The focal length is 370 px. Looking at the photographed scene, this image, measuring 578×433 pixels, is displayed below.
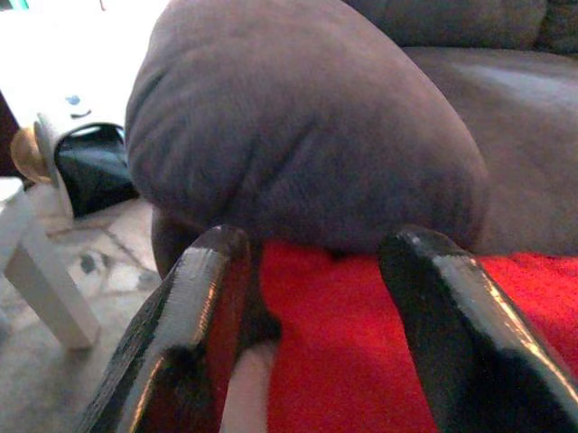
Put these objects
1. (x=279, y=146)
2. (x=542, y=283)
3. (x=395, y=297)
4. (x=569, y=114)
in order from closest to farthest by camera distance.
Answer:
(x=395, y=297), (x=279, y=146), (x=542, y=283), (x=569, y=114)

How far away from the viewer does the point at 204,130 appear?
0.179m

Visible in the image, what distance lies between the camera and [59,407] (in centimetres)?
58.9

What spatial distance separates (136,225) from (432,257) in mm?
902

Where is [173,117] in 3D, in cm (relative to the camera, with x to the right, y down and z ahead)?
(-6.1, -5.0, 18.5)

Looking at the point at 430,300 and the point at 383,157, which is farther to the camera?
the point at 383,157

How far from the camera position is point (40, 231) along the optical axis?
1.650 feet

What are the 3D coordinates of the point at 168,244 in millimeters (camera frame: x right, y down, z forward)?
(-92, 22, 267)

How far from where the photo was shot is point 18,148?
2.774 feet

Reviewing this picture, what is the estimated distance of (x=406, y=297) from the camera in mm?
91

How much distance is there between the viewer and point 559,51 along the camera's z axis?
0.768 meters

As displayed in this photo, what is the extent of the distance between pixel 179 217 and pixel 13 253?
0.400m

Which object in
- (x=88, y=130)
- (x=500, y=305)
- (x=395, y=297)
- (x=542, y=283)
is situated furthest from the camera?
(x=88, y=130)

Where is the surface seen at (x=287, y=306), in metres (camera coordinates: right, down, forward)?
(-0.003, 0.057, 0.221)

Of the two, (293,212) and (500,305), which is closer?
(500,305)

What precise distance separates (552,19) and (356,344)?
879 mm

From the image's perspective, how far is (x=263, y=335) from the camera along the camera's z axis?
0.259 meters

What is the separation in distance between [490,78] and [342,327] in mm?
480

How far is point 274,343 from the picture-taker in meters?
0.258

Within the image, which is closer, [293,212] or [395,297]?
[395,297]

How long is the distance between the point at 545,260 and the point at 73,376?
28.34 inches

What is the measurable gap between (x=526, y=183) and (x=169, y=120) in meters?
0.352

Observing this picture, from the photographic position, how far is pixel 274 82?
187 mm
